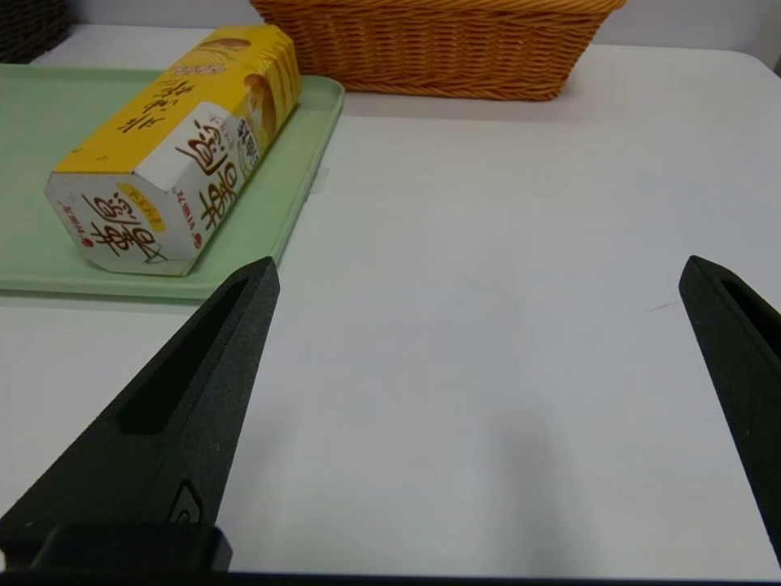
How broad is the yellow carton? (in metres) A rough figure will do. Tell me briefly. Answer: 0.08 m wide.
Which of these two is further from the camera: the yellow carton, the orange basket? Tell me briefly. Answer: The orange basket is further away.
